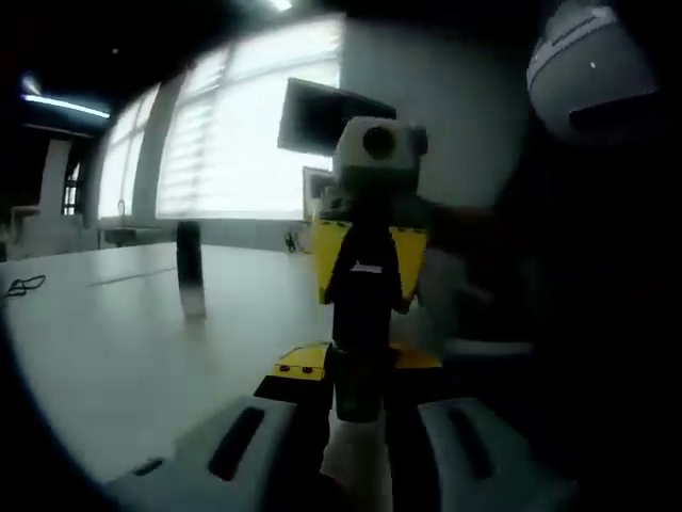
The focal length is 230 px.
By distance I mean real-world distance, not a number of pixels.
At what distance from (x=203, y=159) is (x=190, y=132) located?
40.2 cm

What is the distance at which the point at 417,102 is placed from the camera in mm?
1111

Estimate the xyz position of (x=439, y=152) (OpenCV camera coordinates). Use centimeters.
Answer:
(51.1, -51.7, 111.0)

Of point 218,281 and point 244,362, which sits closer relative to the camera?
point 244,362

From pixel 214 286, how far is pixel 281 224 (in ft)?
3.278

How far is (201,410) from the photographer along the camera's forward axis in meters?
0.095

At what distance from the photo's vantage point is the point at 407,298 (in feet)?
0.314

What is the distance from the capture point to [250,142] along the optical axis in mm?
1383

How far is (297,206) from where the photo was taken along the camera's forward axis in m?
1.348

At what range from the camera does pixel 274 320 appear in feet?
0.878

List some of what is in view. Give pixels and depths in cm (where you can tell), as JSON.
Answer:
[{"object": "dark cylinder", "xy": [190, 254], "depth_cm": 22.9}, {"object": "smooth white table", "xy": [117, 341]}]

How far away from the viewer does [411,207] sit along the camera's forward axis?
17.2 cm

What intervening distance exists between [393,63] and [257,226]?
1424mm

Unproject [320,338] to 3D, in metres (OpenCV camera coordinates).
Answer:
(-0.030, 0.102, 0.231)

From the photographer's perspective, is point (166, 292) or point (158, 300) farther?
point (166, 292)

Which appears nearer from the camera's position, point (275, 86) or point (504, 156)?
point (504, 156)

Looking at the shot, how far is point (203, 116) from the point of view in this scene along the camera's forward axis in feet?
4.758

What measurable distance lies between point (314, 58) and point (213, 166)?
1144 mm
